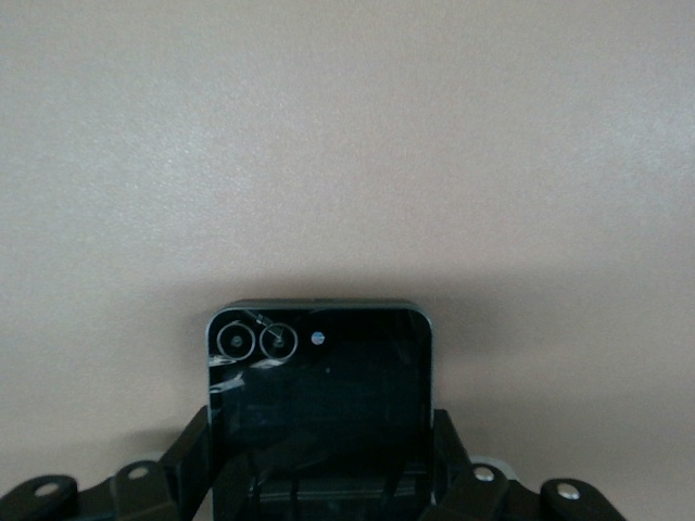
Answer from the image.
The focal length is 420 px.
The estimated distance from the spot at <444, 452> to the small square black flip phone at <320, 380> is 4.2 cm.
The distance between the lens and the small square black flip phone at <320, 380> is 13.1 cm.
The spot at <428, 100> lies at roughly 14.9 cm from the camera.
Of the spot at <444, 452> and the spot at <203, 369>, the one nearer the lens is the spot at <444, 452>.
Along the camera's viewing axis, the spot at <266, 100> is 14.2 cm out.
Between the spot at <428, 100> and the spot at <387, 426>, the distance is 11.2 cm.
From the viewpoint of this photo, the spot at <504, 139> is 15.3 cm away.
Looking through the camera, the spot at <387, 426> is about 13.3 cm away.
